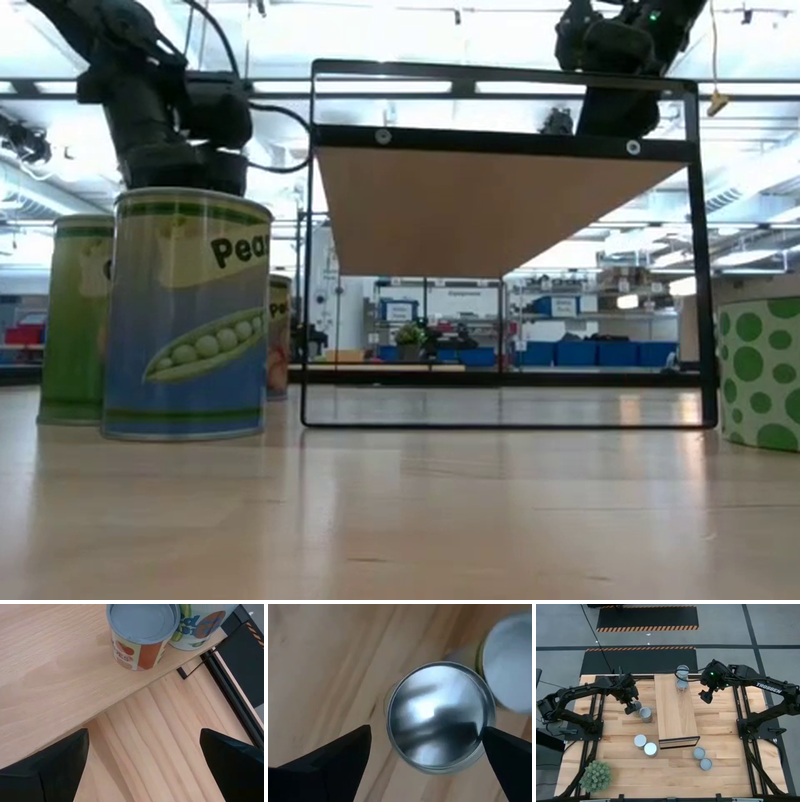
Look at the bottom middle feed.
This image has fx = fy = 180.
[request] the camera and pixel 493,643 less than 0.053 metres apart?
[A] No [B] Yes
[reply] [A] No
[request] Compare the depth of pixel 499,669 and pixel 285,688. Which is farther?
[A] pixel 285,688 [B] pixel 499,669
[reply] [A] pixel 285,688
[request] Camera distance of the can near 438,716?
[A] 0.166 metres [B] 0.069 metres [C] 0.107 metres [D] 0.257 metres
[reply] [C] 0.107 metres
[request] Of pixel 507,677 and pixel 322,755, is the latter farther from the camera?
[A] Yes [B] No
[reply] [B] No
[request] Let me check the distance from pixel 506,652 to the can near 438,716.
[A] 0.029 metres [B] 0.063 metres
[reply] [B] 0.063 metres
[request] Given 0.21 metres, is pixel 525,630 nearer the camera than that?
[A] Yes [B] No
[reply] [A] Yes
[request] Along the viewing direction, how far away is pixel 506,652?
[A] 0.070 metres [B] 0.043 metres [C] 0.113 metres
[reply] [C] 0.113 metres
